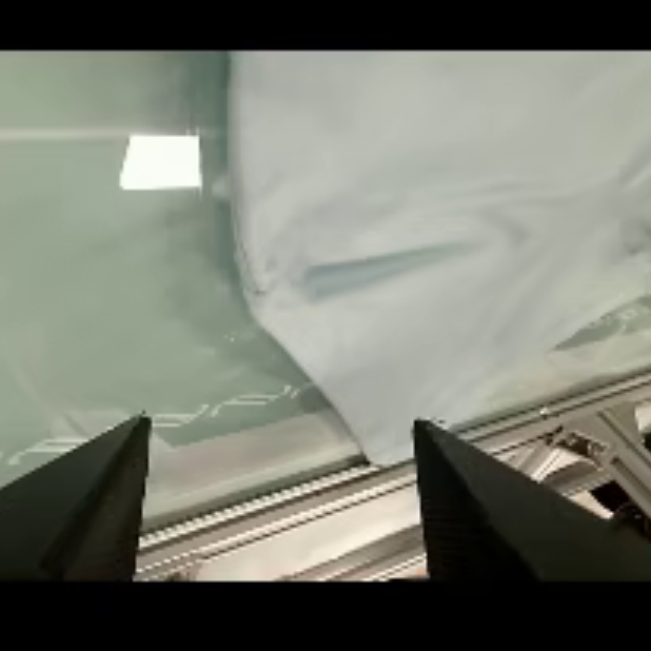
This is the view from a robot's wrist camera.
Q: From the camera, how far is the surface at (x=162, y=383)? (Unit: centimeters)
A: 25.2 centimeters
Q: how far away is the surface at (x=289, y=440) from the camera in this shot
(Unit: centimeters)
A: 32.8 centimeters
Q: From where the camera sits, does the surface at (x=602, y=178) lie nearer than the surface at (x=646, y=399)?
A: Yes
Q: What depth does the camera see the surface at (x=232, y=298) at? (Unit: centimeters)
A: 24.0 centimeters
Q: Checking: how far is the surface at (x=184, y=99) from my camera right now? (Unit: centimeters)
A: 18.0 centimeters
Q: Estimate how far from the lens the surface at (x=595, y=153) is. (Unit: centimeters)
A: 29.6 centimeters
